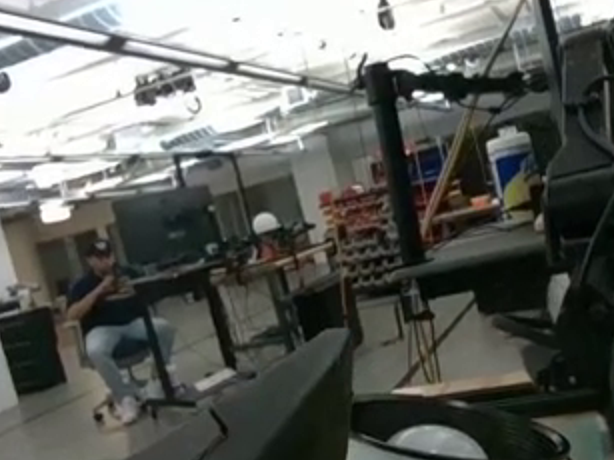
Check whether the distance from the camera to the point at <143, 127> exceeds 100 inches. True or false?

True.

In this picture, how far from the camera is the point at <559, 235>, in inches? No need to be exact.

19 inches.

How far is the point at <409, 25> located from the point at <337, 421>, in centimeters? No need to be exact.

507 centimeters.

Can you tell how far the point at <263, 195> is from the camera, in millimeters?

5119 millimeters.

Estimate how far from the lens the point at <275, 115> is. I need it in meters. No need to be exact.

5.22 meters.

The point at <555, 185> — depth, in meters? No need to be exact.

0.50 meters.

